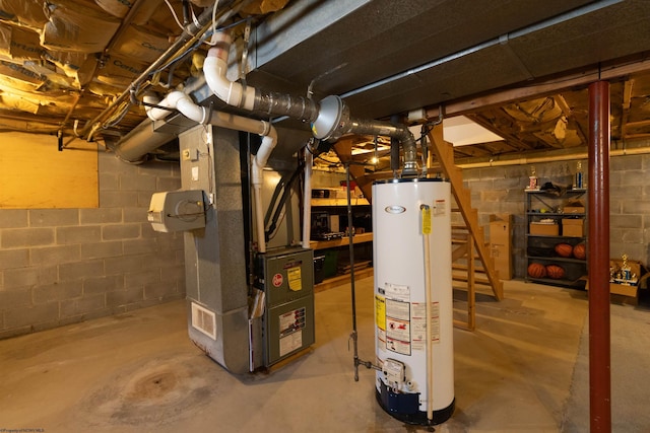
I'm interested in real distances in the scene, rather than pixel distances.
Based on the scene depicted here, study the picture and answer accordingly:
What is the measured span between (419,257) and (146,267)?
3.60 metres

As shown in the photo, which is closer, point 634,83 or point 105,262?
point 634,83

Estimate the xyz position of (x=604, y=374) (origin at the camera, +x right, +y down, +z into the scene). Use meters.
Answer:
(1.39, 0.79, 1.50)

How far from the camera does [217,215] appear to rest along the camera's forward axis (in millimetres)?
2191

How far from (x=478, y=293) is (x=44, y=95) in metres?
5.17

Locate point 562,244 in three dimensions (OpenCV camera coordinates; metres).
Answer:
(3.57, 0.43, 4.57)

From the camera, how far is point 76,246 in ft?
11.3

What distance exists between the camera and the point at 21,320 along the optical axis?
314 cm

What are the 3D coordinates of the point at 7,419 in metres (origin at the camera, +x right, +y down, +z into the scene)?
(-1.95, 1.25, 1.87)

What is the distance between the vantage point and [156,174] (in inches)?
157

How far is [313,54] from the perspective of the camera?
1398 mm

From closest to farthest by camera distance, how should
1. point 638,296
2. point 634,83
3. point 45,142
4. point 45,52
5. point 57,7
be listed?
point 57,7 → point 45,52 → point 634,83 → point 45,142 → point 638,296

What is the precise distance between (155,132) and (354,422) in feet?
8.56

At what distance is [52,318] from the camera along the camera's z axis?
3295mm

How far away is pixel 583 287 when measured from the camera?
14.3ft

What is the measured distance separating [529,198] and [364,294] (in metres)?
3.19

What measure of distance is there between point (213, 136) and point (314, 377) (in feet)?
6.31

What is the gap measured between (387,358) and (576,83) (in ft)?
5.99

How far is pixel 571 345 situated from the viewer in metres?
2.71

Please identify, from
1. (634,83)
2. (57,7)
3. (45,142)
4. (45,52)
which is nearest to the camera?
(57,7)

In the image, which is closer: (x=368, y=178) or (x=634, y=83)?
(x=634, y=83)

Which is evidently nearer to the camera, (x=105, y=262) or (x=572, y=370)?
(x=572, y=370)

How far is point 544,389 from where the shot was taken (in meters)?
2.08
